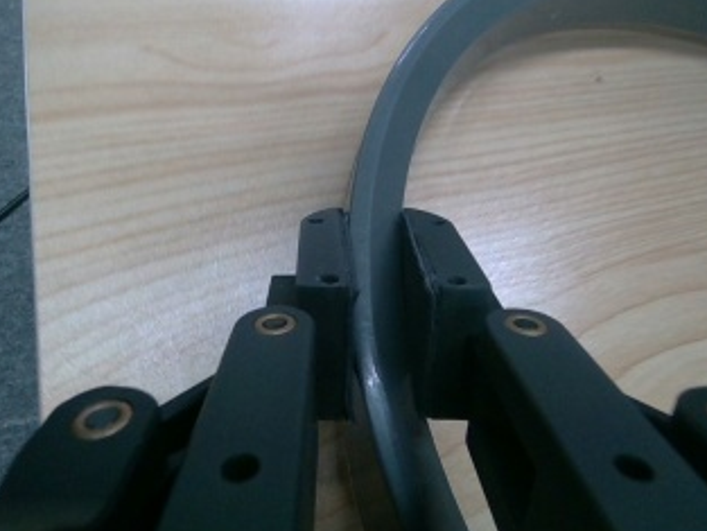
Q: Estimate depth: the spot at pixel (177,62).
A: 0.145 metres
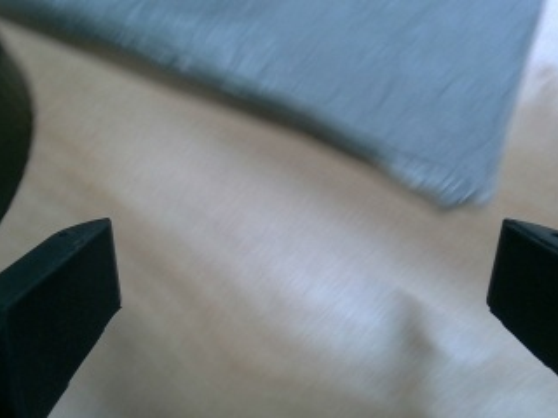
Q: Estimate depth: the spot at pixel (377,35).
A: 0.180 metres
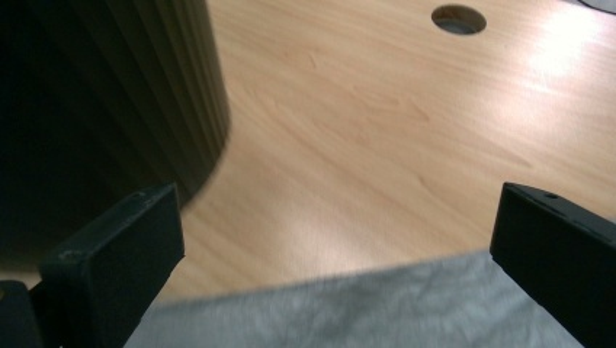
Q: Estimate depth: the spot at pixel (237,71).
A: 0.259 metres
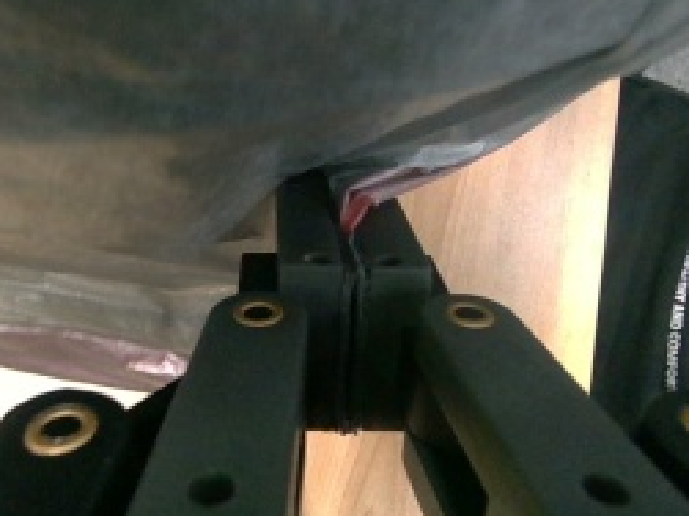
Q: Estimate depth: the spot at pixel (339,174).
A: 0.124 metres
